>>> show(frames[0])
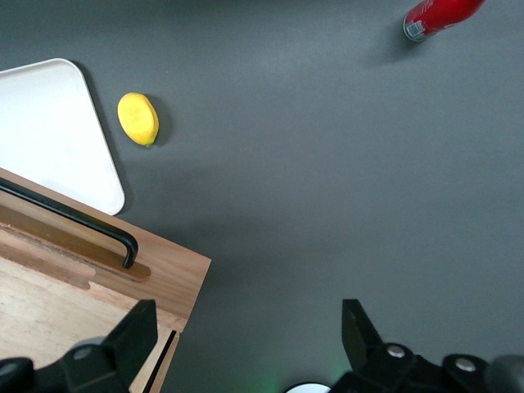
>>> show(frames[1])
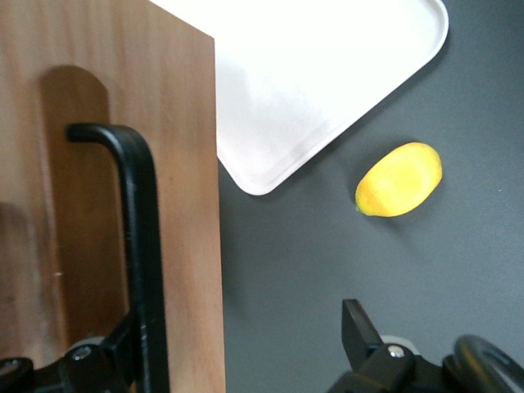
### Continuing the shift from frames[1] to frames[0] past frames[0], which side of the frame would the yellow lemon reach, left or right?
left

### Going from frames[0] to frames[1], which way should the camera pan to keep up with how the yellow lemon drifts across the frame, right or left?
right

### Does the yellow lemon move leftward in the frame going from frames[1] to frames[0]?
yes

